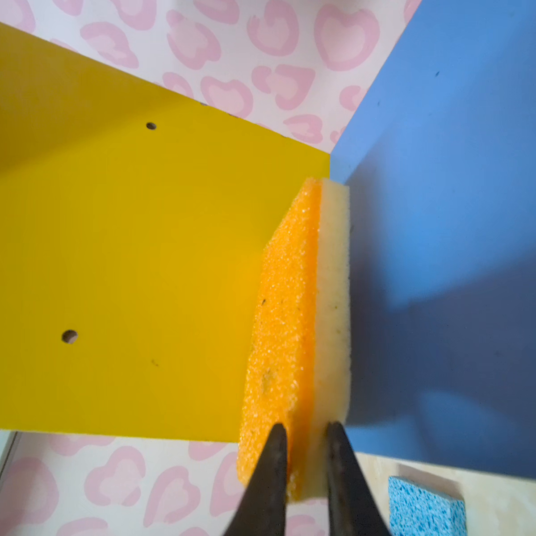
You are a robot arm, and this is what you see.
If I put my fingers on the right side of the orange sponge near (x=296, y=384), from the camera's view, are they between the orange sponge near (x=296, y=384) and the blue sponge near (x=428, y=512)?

Yes

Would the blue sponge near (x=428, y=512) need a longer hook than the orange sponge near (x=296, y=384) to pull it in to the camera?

Yes

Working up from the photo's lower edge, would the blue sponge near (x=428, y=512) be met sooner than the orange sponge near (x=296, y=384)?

Yes

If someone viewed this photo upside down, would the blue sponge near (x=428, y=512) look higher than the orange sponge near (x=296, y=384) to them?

Yes

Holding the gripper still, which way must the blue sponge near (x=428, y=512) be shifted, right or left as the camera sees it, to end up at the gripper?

Left

